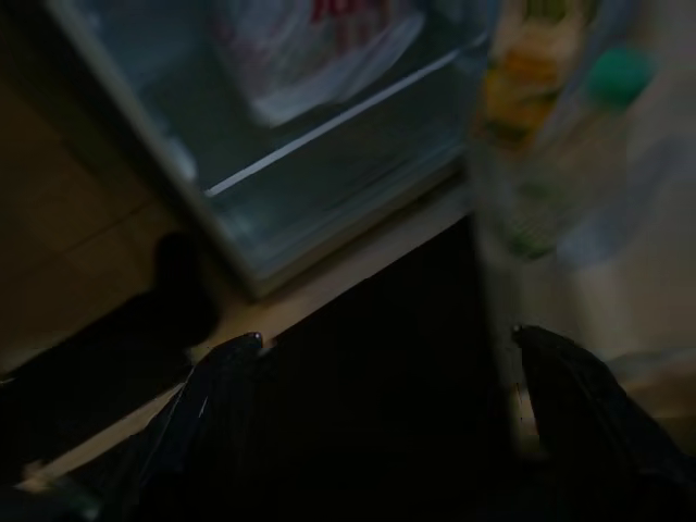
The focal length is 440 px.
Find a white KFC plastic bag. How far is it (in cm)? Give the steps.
Position in the image: (298, 54)
Opposite edges: (227, 63), (393, 63)
Apparent size = 393 - 227 = 166 px
Real size ≈ 19.3 cm
Distance = focal length * real size / apparent size = 440 * 19.3 / 166 = 51.2 cm
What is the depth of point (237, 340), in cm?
10.3
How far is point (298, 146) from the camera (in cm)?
50.0
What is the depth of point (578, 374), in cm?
8.2
